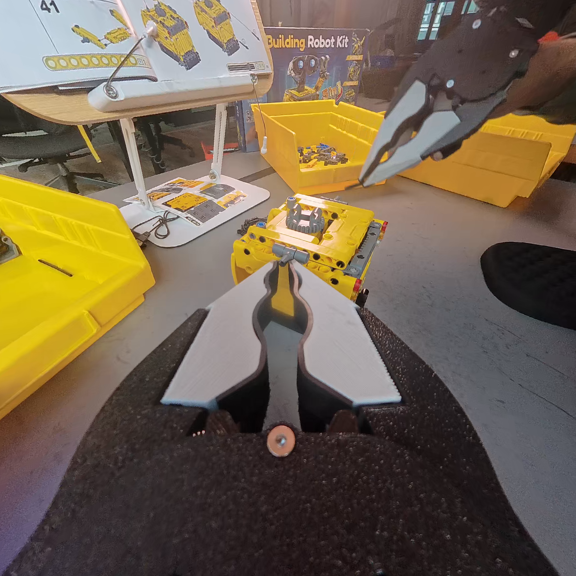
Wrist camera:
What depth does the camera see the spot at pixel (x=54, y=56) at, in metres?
The spot at pixel (x=54, y=56) sits 0.202 metres from the camera.
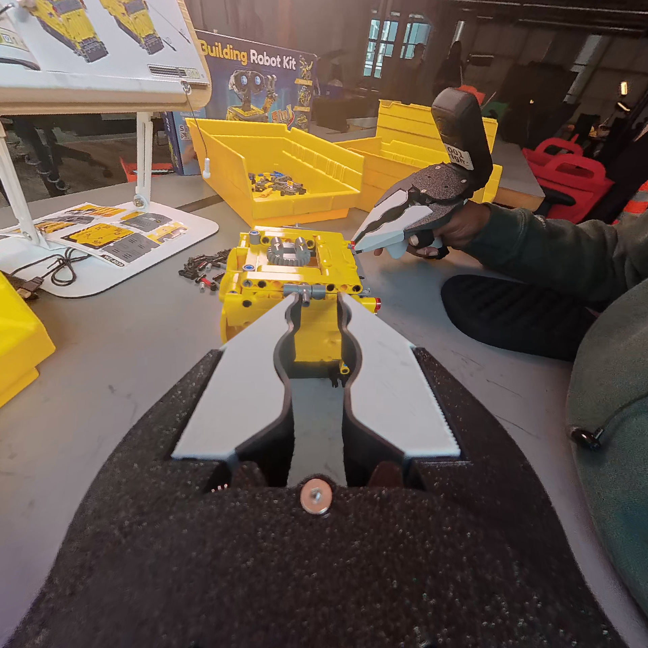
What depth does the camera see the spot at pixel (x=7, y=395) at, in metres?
The spot at pixel (x=7, y=395) sits 0.183 metres from the camera.
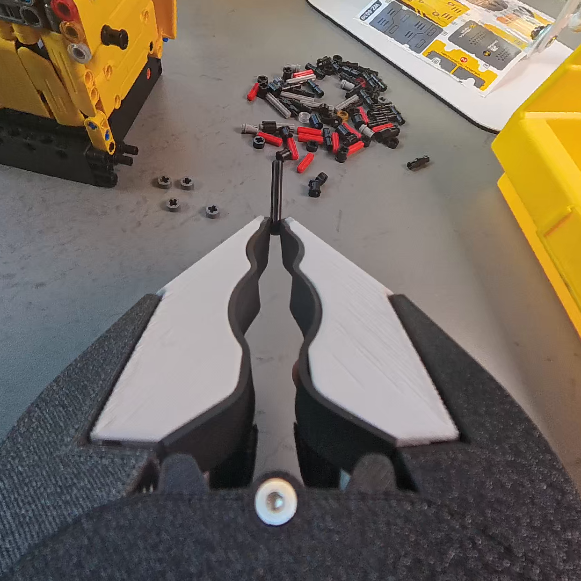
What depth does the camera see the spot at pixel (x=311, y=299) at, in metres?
The spot at pixel (x=311, y=299) sits 0.100 metres from the camera.
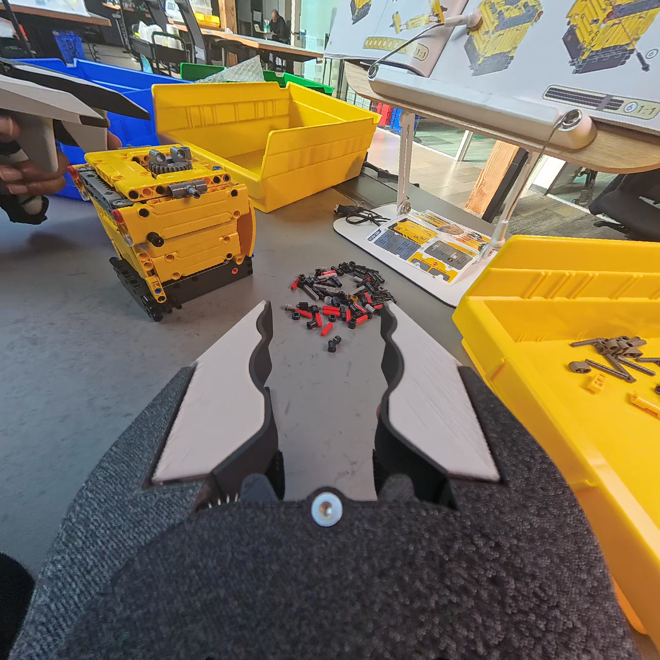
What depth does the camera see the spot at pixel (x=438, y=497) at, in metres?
The spot at pixel (x=438, y=497) sits 0.065 metres from the camera.
